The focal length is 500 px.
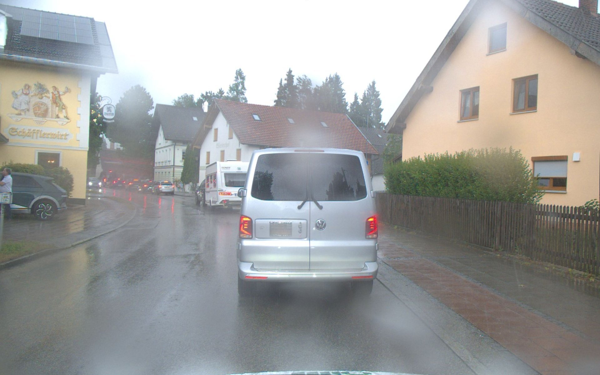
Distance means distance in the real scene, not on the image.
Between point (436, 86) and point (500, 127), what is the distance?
400 cm

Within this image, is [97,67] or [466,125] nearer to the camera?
[466,125]

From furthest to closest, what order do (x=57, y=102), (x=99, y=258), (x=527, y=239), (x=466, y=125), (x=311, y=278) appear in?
1. (x=57, y=102)
2. (x=466, y=125)
3. (x=99, y=258)
4. (x=527, y=239)
5. (x=311, y=278)

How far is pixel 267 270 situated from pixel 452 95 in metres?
16.4

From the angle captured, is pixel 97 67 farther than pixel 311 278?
Yes

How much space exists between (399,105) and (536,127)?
21.9 ft

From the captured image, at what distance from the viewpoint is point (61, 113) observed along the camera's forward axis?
1007 inches

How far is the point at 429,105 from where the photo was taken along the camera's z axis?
2170 centimetres

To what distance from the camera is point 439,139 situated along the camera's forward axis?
21.1 metres

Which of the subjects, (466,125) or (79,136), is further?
(79,136)

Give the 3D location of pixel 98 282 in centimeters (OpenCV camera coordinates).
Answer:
(-322, 145, 786)

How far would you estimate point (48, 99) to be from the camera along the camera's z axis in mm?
25328

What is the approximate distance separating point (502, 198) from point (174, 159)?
62895mm

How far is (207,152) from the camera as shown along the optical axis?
181ft

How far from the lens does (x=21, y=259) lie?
1002 centimetres

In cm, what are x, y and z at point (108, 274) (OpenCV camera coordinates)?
(-333, 145, 855)

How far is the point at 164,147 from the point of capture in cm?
7453

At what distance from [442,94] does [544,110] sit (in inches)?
198

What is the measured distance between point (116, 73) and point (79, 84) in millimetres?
2083

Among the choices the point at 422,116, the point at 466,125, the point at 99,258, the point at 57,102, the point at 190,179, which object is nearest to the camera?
the point at 99,258

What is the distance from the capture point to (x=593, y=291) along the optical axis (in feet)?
24.0

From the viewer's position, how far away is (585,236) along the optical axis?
8174 mm

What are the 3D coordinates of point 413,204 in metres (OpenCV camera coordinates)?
(3.39, 0.59, 15.74)
